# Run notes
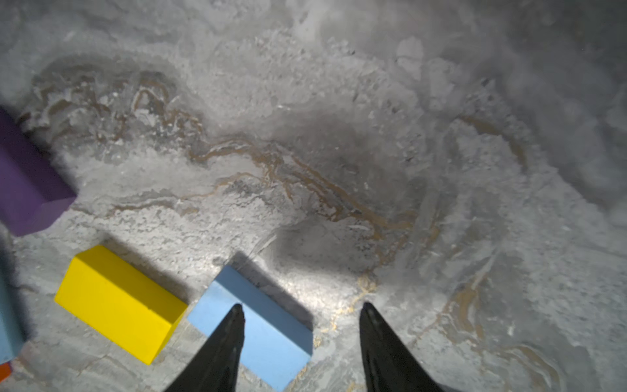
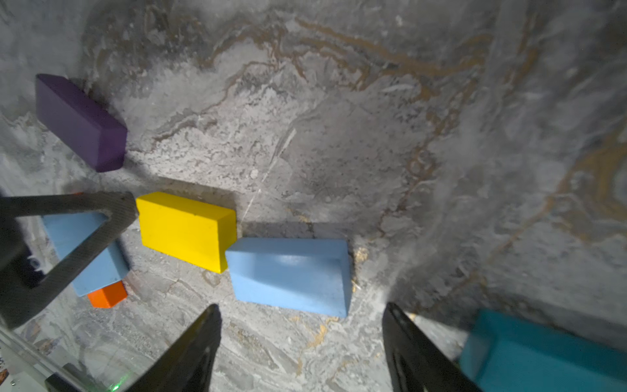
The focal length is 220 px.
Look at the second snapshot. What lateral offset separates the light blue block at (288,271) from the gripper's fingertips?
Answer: Something like 0.8 cm left.
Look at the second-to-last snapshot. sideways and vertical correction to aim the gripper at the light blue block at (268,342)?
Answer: 1.9 cm left and 2.3 cm down to line up with the light blue block at (268,342).
